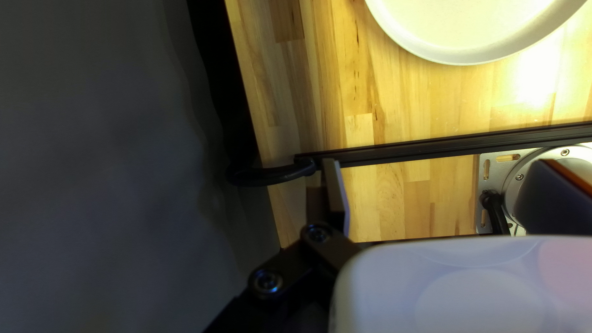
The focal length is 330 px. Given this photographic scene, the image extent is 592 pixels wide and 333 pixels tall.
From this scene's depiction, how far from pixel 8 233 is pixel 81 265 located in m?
0.07

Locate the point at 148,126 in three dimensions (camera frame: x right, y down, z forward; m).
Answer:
(-0.173, -0.056, 0.384)

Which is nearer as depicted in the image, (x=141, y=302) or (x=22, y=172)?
(x=22, y=172)

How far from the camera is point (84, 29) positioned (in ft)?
1.02

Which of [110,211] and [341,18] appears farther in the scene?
[341,18]

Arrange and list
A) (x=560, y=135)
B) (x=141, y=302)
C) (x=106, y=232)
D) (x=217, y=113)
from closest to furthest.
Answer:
(x=106, y=232)
(x=141, y=302)
(x=560, y=135)
(x=217, y=113)

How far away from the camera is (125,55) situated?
0.36 m

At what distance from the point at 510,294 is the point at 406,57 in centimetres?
35.9

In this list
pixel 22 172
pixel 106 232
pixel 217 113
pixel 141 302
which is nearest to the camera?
pixel 22 172

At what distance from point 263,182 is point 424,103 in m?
0.22

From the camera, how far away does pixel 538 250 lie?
0.07 meters

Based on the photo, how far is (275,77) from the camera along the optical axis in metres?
0.40

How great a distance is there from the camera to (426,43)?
36.3cm

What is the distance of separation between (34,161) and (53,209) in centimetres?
4.0

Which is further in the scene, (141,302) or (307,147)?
(307,147)

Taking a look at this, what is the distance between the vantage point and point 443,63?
1.179 ft

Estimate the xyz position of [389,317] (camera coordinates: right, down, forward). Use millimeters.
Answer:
(18, 28, 64)

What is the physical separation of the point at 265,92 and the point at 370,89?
0.13m

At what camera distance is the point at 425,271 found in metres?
0.07

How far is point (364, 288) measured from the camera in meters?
0.07

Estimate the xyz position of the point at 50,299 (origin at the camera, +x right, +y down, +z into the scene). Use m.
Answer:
(-0.190, 0.097, 0.253)

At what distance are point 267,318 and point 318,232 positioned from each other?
0.03 meters

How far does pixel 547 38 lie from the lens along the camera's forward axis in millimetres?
337
